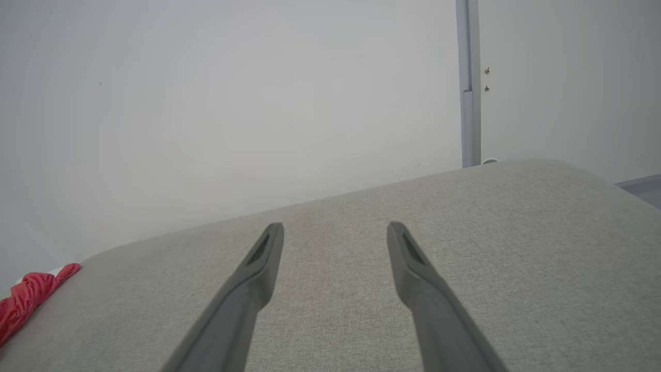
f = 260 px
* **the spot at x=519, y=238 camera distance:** 11.3 in
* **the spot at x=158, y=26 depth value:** 19.8 in
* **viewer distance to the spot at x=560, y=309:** 8.3 in
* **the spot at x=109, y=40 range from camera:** 20.1 in
